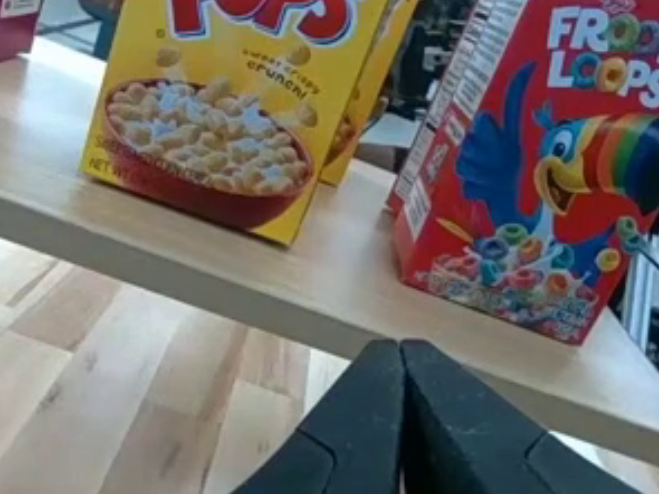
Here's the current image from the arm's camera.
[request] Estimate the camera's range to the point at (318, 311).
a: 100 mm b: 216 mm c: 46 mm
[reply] b
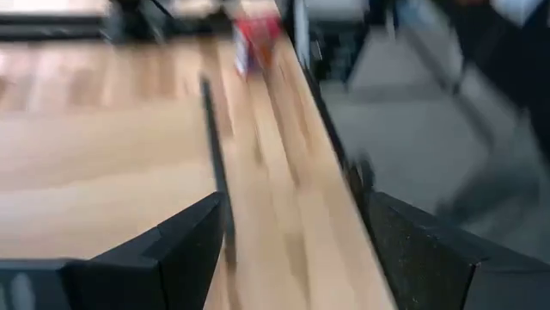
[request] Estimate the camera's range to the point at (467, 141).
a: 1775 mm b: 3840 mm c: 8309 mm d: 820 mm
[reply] a
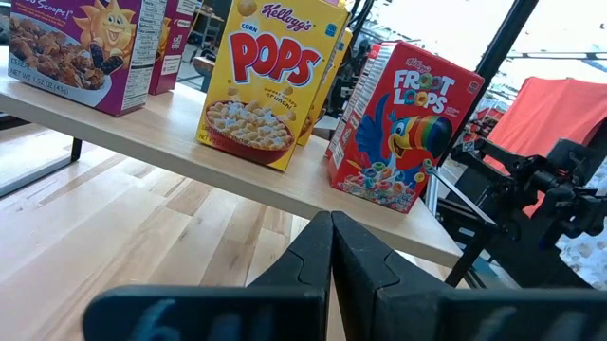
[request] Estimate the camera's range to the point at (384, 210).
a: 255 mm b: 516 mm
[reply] a
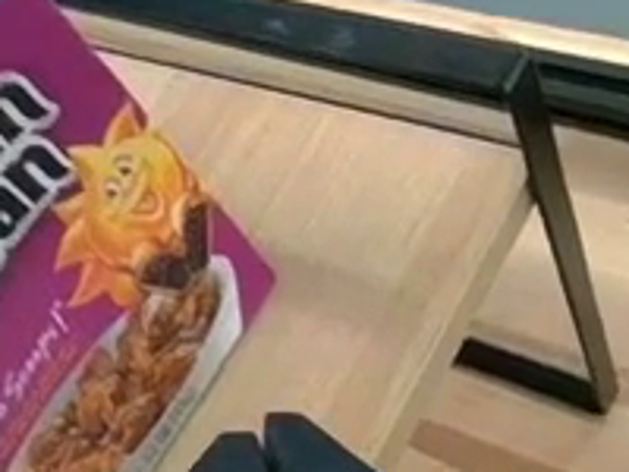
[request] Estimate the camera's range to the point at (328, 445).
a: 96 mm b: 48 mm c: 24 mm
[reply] a
